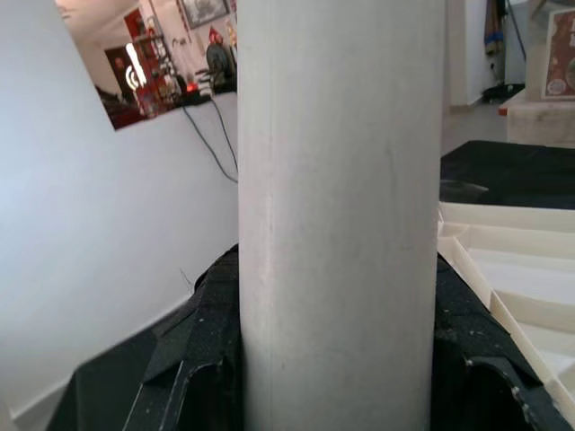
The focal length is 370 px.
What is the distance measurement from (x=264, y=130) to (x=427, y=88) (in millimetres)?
27

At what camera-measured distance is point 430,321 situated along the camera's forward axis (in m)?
0.063

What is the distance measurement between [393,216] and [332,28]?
30 mm

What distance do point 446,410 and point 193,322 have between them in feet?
0.155

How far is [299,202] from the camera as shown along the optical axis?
5.7cm

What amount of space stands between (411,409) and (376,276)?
0.084 ft

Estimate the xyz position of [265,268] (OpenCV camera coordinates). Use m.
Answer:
(-0.004, 0.009, 0.060)

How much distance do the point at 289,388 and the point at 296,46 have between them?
0.055m

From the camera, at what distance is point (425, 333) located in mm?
62

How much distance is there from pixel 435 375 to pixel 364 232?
0.102ft

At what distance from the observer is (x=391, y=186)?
0.057m

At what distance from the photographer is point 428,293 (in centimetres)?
6.2

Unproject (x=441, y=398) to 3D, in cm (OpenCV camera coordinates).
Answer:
(2.7, 3.3, 6.3)

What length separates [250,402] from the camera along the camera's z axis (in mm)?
64

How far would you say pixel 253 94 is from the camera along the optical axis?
0.062m

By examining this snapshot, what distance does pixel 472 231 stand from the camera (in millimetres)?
428

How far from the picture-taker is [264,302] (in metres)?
0.061

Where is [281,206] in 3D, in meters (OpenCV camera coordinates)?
(-0.001, -0.001, 0.058)
